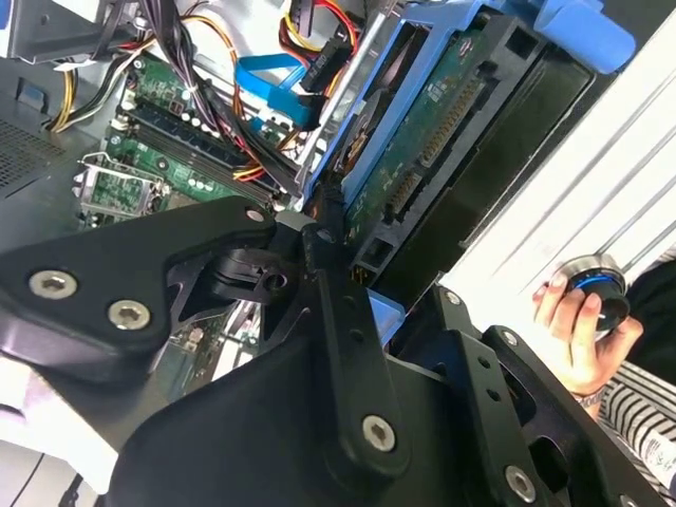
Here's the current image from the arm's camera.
How far do you reckon the surface at (219, 245) is from the surface at (239, 248), in centimeters?
0.9 cm
How far do you reckon the surface at (445, 324) is from the surface at (120, 383)?
A) 3.5 cm B) 5.1 cm C) 7.5 cm D) 10.9 cm
C)
How far do you reckon the surface at (654, 71) is from the surface at (224, 207)?
A) 66.0 cm B) 40.1 cm
B)
In terms of distance to the camera, which is greater: the surface at (224, 207) or the surface at (120, 383)?
A) the surface at (120, 383) B) the surface at (224, 207)
B)
Please tell me the depth of the surface at (445, 324) as seen from the camera.
A) 10.7 cm B) 20.9 cm C) 5.5 cm
A)
Relative to the camera, is the surface at (654, 71) nearer than the surface at (219, 245)?
A) No B) Yes
A)
distance from camera to the surface at (239, 248)?
A) 10.2 cm B) 15.0 cm C) 6.9 cm
A)
From where this photo was taken, how far away is the surface at (507, 479)?
A) 1.5 cm B) 4.0 cm C) 2.5 cm D) 6.5 cm
D)
